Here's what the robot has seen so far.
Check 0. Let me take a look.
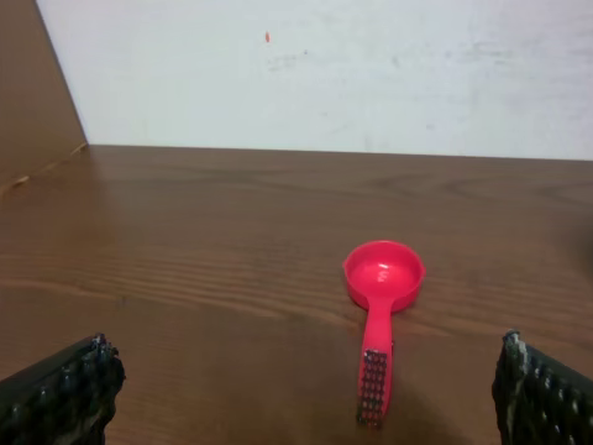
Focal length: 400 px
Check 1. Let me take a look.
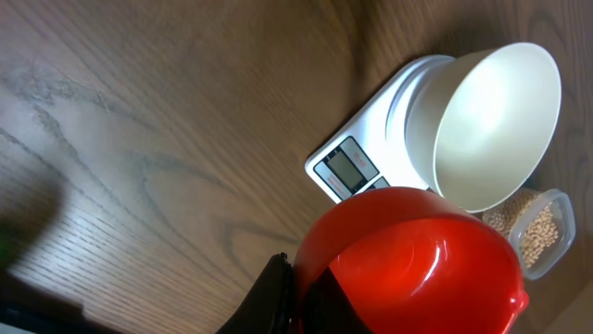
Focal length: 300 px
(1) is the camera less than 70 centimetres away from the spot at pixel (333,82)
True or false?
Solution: True
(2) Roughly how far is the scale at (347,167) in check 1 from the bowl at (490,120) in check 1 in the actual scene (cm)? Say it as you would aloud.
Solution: Eighteen centimetres
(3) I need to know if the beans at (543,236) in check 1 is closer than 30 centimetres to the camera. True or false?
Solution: False
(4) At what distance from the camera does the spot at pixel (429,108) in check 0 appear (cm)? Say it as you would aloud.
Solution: Fifty-five centimetres
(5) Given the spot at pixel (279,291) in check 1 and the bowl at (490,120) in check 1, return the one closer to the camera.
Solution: The spot at pixel (279,291) in check 1
